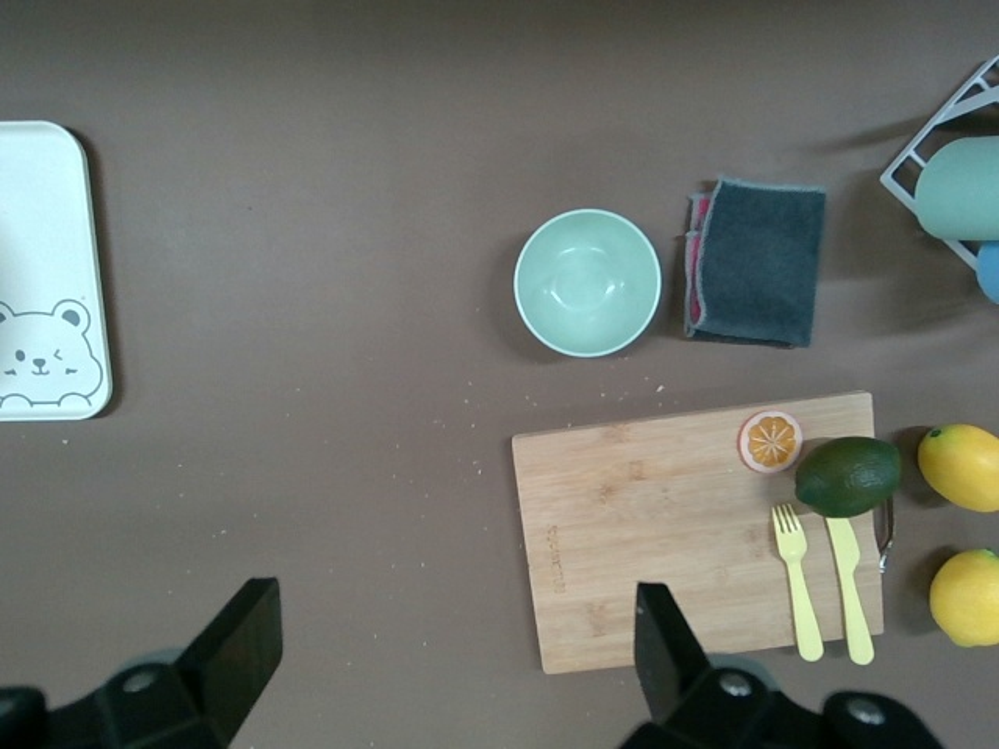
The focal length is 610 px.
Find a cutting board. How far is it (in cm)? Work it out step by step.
Location: (653, 500)
Edge pixels: (690, 414), (721, 651)
Size in the image = sqrt((721 - 690)^2 + (651 - 414)^2) = 239 px
Real size: about 23.4 cm
Distance = focal length * real size / size in the image = 610 * 23.4 / 239 = 59.7 cm
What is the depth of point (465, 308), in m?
0.550
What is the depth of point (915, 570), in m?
0.573
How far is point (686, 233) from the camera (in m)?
0.537
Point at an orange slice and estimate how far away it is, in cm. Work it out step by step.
Location: (771, 440)
Edge pixels: (739, 441), (803, 441)
Size in the image = 803 - 739 = 64 px
Real size: about 5.8 cm
Distance = focal length * real size / size in the image = 610 * 5.8 / 64 = 55.3 cm
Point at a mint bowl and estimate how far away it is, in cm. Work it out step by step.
Location: (587, 276)
Edge pixels: (514, 283), (661, 283)
Size in the image = 661 - 514 = 147 px
Real size: about 12.0 cm
Distance = focal length * real size / size in the image = 610 * 12.0 / 147 = 49.8 cm
